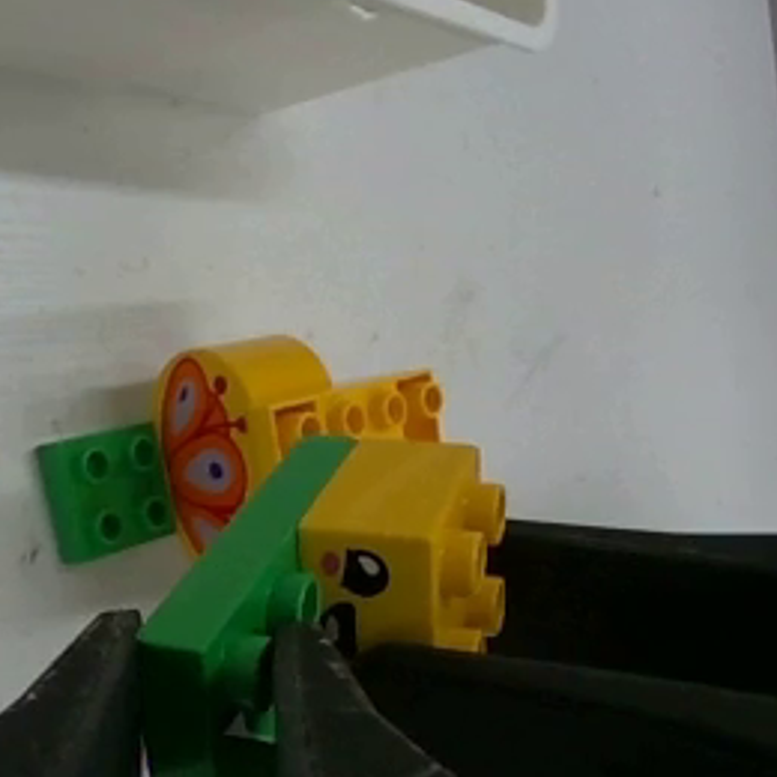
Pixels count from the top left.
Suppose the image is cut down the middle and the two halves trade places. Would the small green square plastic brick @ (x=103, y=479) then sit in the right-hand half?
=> yes
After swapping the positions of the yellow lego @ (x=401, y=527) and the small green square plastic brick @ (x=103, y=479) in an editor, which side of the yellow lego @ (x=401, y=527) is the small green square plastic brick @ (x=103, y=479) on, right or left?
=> right
